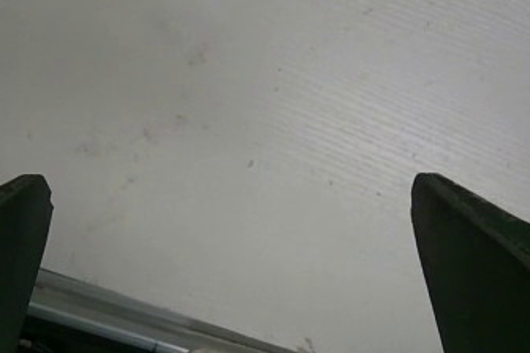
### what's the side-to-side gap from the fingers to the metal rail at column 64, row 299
left 0.108 metres

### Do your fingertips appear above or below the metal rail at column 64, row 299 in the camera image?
above

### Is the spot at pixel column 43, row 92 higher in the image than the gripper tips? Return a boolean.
true

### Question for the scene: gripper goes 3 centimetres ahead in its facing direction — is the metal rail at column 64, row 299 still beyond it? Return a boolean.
true

